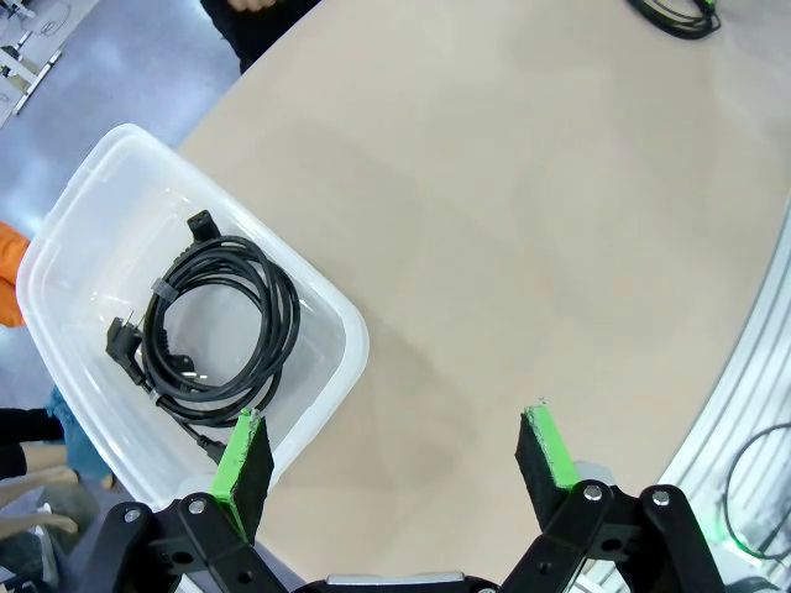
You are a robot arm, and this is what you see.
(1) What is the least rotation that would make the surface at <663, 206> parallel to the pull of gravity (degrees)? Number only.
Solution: 90
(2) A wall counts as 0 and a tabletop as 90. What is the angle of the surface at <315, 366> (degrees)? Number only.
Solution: 89
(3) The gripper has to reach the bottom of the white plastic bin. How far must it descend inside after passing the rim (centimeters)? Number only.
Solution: 10.5
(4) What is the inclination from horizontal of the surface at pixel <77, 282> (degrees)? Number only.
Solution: 77
